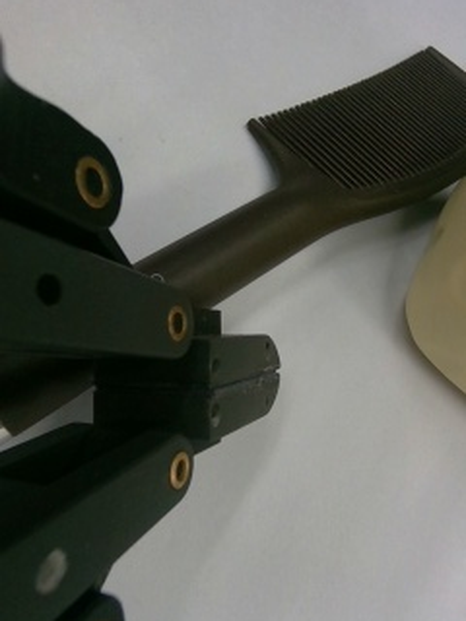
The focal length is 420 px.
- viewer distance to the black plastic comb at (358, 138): 14.7 centimeters
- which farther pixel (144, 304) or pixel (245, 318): Pixel (245, 318)
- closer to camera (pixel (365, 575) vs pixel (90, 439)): Pixel (90, 439)
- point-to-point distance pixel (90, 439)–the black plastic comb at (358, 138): 12.8 centimeters
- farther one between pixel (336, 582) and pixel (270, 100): Pixel (270, 100)
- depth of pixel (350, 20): 17.2 centimeters
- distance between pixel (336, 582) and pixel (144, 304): 9.4 centimeters
